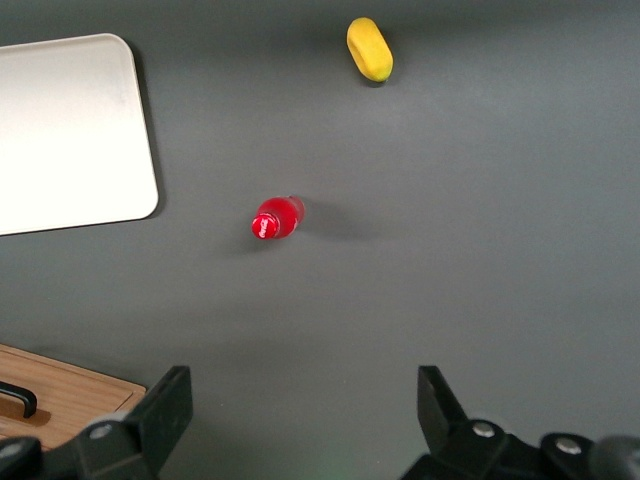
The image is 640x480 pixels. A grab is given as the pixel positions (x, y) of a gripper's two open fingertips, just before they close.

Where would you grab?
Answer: [[348, 63], [389, 39]]

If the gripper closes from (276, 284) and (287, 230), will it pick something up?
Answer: No

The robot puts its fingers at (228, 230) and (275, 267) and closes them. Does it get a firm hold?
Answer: No

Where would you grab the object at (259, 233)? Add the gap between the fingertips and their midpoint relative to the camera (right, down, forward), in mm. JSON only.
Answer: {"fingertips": [[248, 200], [299, 237]], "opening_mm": 75, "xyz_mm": [-61, -26, 467]}

